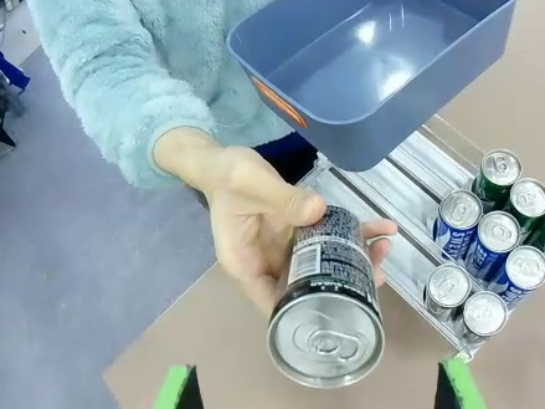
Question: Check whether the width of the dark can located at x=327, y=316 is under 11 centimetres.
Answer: Yes.

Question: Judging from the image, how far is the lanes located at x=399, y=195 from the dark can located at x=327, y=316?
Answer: 51.3 centimetres.

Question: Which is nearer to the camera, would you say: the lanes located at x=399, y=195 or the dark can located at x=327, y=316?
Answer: The dark can.

